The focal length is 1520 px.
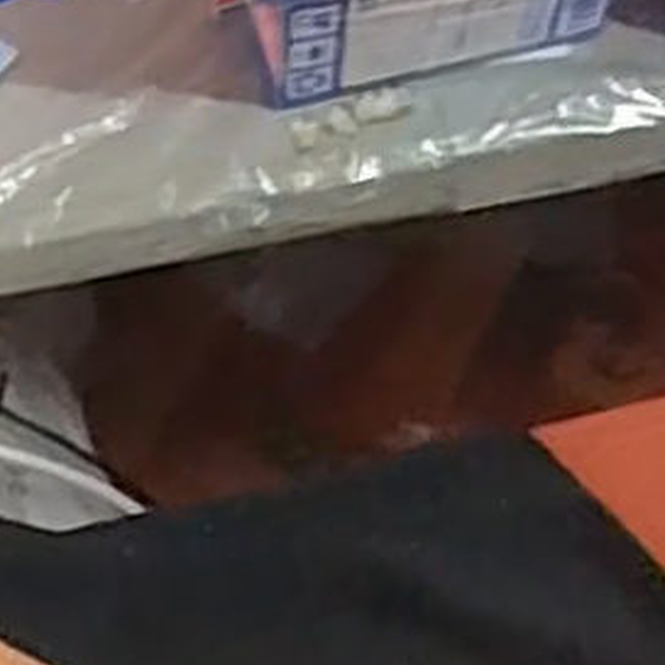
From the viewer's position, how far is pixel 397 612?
0.41 metres

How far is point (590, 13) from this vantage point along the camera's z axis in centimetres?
67.0

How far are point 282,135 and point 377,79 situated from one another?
1.96 inches

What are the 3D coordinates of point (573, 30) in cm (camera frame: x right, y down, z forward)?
(10.6, -13.4, 67.7)

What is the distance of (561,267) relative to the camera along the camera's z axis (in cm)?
147.7

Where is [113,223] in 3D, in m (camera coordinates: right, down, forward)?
(-0.091, -0.045, 0.627)

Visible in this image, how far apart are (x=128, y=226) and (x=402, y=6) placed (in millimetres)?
144

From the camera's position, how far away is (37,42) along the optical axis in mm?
668

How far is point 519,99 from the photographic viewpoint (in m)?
0.67

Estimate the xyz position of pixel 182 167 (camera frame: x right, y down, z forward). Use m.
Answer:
(-0.063, -0.069, 0.635)

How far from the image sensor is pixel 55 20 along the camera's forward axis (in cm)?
67.6

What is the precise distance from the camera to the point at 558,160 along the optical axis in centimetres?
68.0

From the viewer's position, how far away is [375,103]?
659 millimetres

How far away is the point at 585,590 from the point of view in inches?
16.57

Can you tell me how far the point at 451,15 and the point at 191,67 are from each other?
11.7 cm
